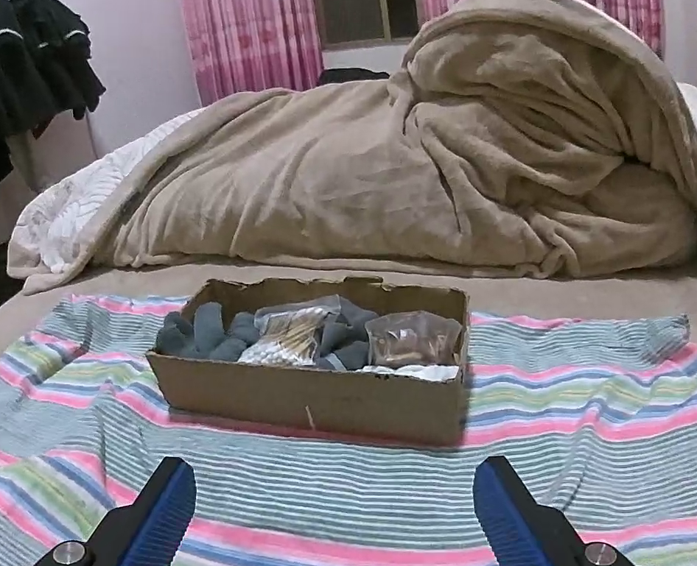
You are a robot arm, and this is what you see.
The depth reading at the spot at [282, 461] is 31.3 cm.
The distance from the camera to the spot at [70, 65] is 147.9 cm.
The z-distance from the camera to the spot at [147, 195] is 73.1 cm.
